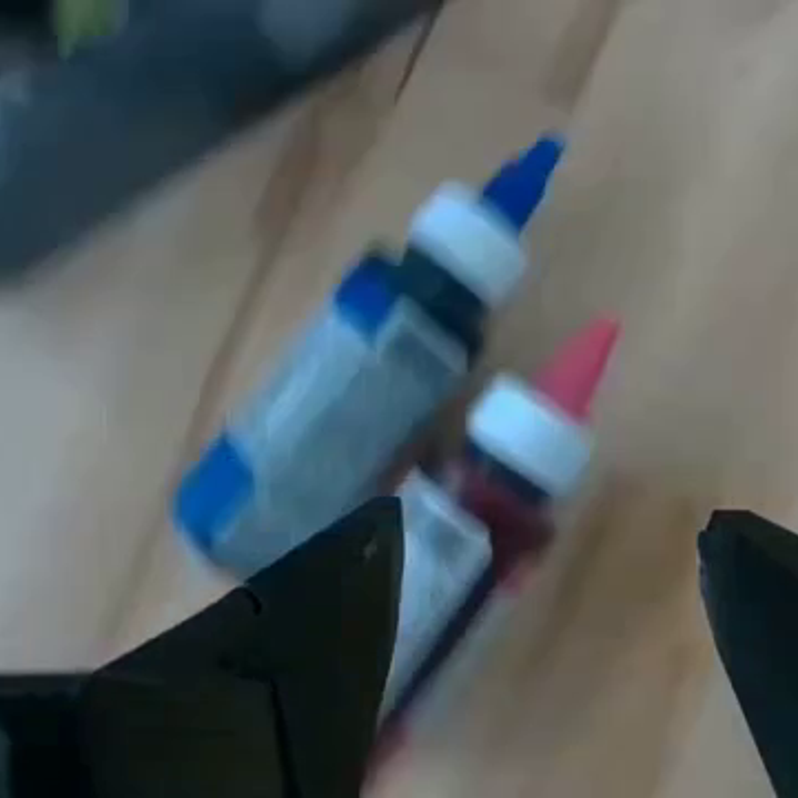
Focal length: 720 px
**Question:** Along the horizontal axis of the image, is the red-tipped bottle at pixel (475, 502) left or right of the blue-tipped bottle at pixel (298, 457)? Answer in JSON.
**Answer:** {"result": "right"}

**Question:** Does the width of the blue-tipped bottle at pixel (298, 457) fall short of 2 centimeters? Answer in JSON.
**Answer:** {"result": false}

